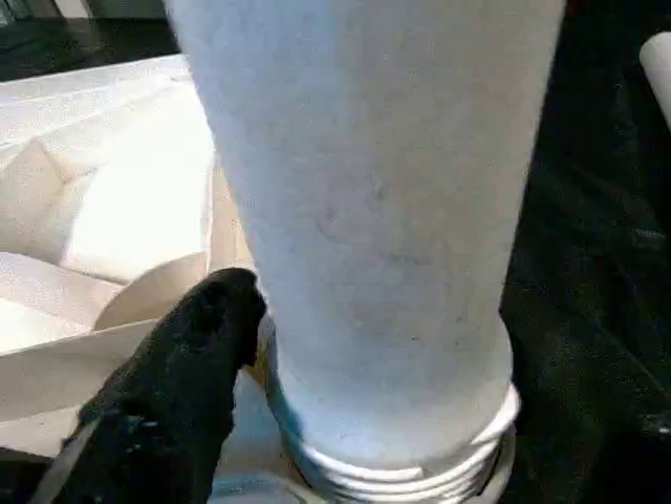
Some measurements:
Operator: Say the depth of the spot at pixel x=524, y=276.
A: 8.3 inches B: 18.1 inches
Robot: A: 8.3 inches
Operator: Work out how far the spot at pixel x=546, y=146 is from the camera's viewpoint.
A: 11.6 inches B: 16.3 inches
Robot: A: 11.6 inches
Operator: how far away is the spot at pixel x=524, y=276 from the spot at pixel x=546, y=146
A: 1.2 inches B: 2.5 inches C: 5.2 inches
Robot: C: 5.2 inches
